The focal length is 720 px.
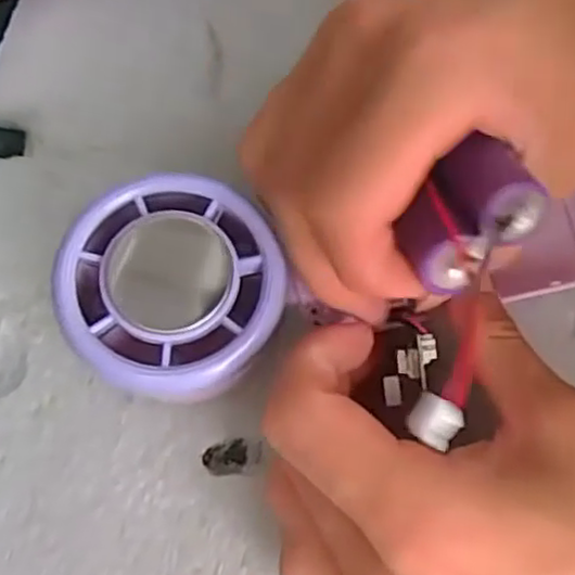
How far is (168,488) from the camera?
0.750ft

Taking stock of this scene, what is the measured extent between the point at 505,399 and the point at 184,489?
0.102 m

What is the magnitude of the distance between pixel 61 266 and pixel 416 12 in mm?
105

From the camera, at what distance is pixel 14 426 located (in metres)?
0.239

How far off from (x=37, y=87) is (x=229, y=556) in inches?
6.64

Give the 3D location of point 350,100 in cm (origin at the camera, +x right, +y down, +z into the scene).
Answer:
(1.4, -4.2, 15.7)

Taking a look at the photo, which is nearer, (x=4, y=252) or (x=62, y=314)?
(x=62, y=314)

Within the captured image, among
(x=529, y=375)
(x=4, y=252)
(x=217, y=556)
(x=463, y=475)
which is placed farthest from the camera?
(x=4, y=252)

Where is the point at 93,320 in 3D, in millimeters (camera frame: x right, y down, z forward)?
(-46, 7, 184)

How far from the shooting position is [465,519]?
0.156 meters

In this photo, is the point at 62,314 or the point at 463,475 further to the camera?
the point at 62,314

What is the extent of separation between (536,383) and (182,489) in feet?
0.362

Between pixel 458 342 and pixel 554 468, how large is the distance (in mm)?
42

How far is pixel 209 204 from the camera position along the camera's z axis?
0.631 ft

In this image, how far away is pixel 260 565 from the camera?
22.1 centimetres

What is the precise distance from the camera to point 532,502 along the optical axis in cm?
16.0

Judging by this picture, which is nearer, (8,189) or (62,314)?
(62,314)

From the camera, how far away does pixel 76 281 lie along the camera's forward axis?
0.187 m

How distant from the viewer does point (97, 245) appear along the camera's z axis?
0.189m

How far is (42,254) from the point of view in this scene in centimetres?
24.7

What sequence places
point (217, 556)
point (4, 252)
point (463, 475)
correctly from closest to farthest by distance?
point (463, 475) < point (217, 556) < point (4, 252)

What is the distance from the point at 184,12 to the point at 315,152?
0.134m

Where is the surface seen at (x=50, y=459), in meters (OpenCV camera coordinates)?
(-0.069, 0.050, 0.234)
